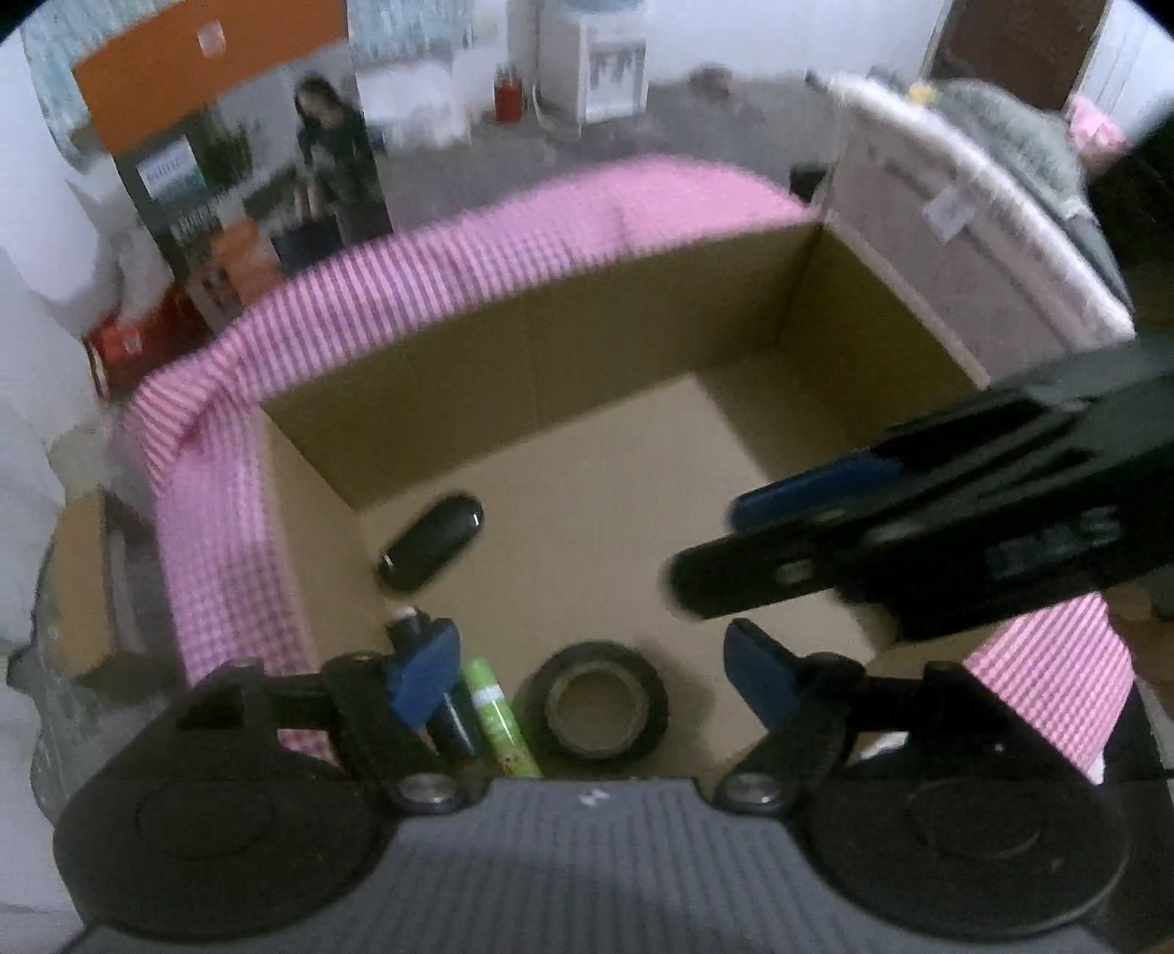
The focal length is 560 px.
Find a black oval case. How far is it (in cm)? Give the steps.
Location: (433, 541)
Edges: (383, 589), (477, 499)
Span in pixels = √((477 − 383)² + (589 − 499)²) = 130 px
Actual span ≈ 7.1 cm
Distance = focal length × actual span ÷ span in pixels = 560 × 7.1 ÷ 130 = 30.6 cm
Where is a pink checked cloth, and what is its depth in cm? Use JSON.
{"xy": [515, 233], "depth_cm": 39.9}
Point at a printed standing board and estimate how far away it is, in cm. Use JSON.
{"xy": [241, 177], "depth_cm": 70.6}
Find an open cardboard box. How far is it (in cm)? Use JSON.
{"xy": [647, 309], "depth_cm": 28.3}
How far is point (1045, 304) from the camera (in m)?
0.435
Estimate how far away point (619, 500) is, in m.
0.317
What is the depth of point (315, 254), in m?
0.953
